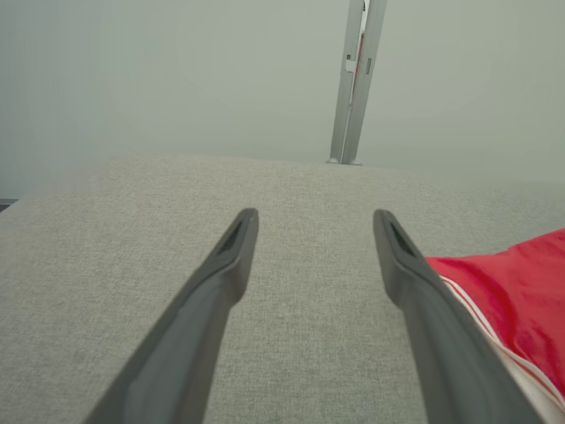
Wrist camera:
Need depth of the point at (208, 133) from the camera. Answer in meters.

approximately 0.78m

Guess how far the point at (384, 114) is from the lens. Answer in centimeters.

approximately 73cm

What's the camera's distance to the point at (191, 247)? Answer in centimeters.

approximately 28cm

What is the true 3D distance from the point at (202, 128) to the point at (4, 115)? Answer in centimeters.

approximately 51cm

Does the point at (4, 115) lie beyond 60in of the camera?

no

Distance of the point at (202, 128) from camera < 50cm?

no

